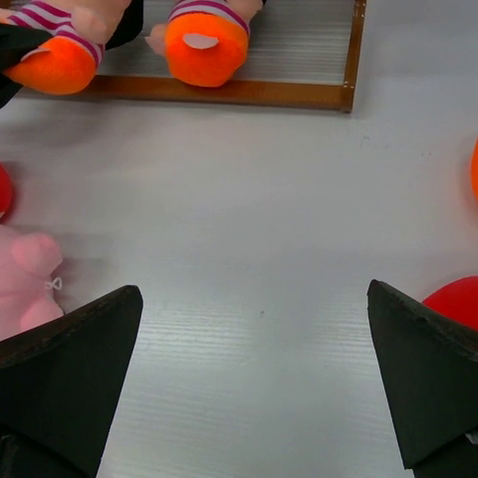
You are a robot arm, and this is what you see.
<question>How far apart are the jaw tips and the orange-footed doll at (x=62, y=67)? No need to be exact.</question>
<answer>32 cm</answer>
